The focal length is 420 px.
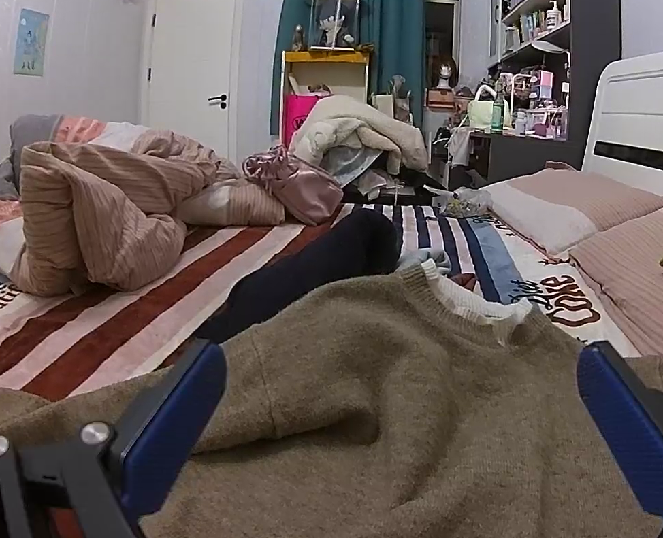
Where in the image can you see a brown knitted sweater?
[405,416]

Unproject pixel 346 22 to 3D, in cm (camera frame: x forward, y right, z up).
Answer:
(263.5, 5.4, 177.0)

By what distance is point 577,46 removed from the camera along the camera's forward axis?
1.282 m

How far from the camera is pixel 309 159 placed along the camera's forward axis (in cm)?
189.6

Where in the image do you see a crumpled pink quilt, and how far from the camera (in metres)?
(99, 219), 0.626 metres

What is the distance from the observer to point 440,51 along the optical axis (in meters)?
2.827

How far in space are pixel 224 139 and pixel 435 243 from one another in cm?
267.3

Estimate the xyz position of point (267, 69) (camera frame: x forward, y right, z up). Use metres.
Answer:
(3.016, -0.559, 1.550)

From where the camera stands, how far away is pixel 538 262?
885 mm

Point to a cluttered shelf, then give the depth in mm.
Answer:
(554, 34), 1462 mm

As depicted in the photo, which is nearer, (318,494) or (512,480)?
(512,480)

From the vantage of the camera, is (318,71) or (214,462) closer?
(214,462)

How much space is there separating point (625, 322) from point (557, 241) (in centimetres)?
41.5

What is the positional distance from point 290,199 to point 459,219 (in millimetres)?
543

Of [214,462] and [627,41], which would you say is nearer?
[214,462]

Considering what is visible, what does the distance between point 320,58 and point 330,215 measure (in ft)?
6.466

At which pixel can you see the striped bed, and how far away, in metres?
[63,327], 0.567 metres

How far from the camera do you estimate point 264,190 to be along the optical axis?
118.5cm

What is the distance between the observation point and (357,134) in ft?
6.203

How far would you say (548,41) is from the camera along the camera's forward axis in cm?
156.2

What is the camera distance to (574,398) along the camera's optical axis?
15.97 inches

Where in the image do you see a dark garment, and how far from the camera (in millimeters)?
(323, 265), 497 millimeters
